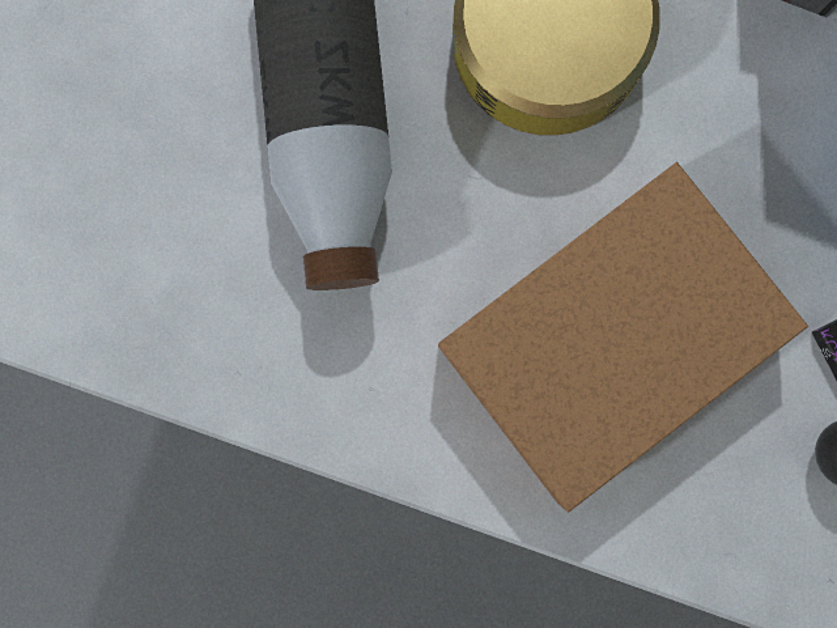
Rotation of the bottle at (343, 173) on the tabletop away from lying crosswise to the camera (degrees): 84°
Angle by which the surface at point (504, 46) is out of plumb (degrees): 90°
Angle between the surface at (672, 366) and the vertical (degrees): 90°
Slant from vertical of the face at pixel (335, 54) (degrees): 71°
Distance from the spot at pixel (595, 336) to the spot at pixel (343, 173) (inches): 5 inches
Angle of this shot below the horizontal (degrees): 85°
